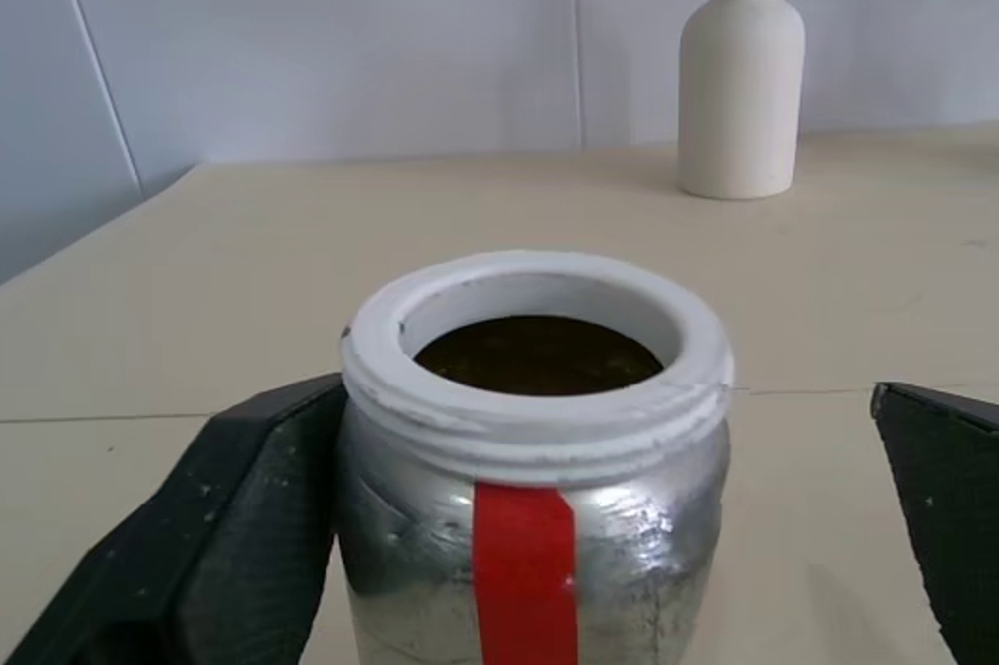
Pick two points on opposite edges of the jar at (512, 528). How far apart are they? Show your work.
True size ~ 4.1 cm
Edge pixels: (339, 523), (719, 535)
Size in pixels = sqrt((719 - 339)**2 + (535 - 523)**2) = 380 px
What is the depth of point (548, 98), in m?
0.649
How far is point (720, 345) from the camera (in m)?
0.081
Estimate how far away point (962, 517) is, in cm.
7.9
